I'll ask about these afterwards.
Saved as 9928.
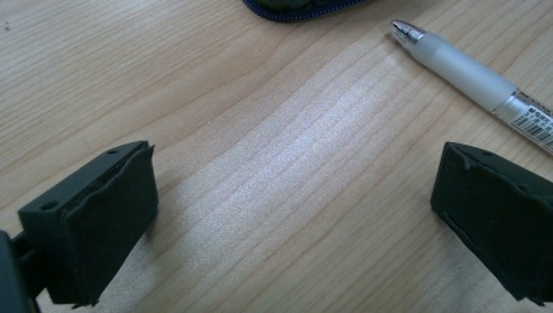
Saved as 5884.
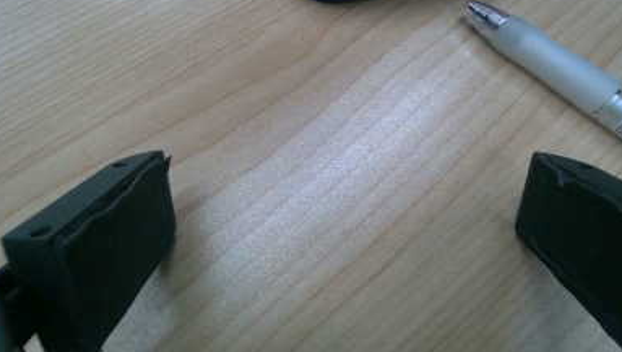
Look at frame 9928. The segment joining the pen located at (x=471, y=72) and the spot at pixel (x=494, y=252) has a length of 74 millimetres.
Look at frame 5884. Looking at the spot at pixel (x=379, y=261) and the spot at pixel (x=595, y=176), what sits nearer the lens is the spot at pixel (x=595, y=176).
